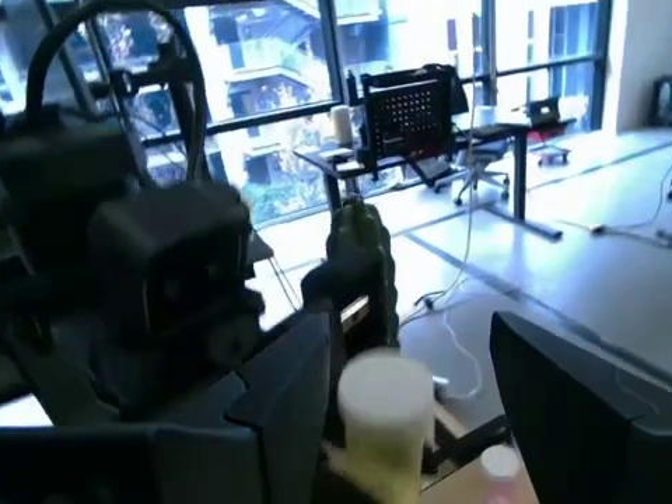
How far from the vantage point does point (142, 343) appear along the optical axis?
0.563 ft

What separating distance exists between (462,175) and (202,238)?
3950 mm

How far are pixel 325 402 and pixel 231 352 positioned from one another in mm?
97

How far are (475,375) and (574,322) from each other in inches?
23.99

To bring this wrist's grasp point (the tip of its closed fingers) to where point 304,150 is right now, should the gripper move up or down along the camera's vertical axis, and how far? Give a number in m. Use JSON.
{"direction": "up", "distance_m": 0.626}

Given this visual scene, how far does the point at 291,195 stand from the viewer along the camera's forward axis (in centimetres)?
377.7

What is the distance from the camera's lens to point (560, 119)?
2.499m

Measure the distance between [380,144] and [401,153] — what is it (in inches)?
5.12

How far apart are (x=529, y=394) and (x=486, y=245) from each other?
2.999 m

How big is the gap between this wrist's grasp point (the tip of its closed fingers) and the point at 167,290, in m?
0.099

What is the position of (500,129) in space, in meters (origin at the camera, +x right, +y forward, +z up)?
(0.936, 2.508, 0.696)

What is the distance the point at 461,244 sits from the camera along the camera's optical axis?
3003 mm

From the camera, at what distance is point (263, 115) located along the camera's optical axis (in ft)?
11.464

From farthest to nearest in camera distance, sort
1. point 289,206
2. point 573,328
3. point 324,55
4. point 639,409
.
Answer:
point 289,206 → point 324,55 → point 573,328 → point 639,409

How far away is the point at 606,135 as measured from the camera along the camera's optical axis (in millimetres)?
4779

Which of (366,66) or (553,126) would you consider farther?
(366,66)

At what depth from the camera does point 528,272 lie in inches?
100.75

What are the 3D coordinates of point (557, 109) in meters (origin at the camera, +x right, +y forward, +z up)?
(1.274, 2.500, 0.816)

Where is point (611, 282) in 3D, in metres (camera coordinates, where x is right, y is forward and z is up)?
(1.490, 2.335, -0.163)

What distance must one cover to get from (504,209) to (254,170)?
1.965 m

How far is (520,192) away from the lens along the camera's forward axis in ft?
10.265

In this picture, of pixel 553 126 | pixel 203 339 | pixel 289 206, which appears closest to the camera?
pixel 203 339

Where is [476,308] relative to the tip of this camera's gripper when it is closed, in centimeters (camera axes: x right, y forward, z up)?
(71.6, 221.2, -27.7)

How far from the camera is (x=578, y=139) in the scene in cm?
477.1

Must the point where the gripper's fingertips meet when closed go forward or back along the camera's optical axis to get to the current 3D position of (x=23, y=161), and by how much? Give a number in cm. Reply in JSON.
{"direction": "forward", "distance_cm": 7.3}

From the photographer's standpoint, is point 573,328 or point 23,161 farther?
point 573,328

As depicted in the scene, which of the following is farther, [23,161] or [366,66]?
[366,66]
